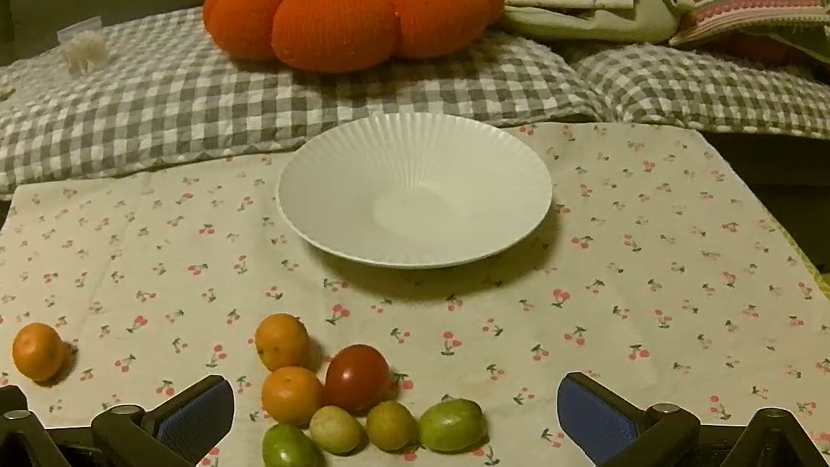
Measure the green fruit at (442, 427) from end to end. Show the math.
Actual size: about 3.4 cm
Edges: (419, 431), (484, 420)
Apparent size = sqrt((484 - 419)^2 + (431 - 420)^2) = 66 px
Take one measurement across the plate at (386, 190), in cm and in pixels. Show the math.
Actual size: about 20.8 cm
Edges: (277, 185), (551, 195)
Apparent size = sqrt((551 - 277)^2 + (195 - 185)^2) = 274 px
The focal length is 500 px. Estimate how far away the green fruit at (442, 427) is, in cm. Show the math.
Distance from the camera = focal length * actual size / apparent size = 500 * 3.4 / 66 = 25.8 cm
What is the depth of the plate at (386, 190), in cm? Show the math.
Distance from the camera = focal length * actual size / apparent size = 500 * 20.8 / 274 = 38.0 cm
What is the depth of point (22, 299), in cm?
33.9
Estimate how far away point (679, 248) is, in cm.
35.8
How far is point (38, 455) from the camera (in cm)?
6.1
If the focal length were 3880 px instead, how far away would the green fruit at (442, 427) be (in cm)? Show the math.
Distance from the camera = focal length * actual size / apparent size = 3880 * 3.4 / 66 = 199.9 cm
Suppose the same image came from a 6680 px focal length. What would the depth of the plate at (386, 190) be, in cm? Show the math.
Distance from the camera = focal length * actual size / apparent size = 6680 * 20.8 / 274 = 507.1 cm
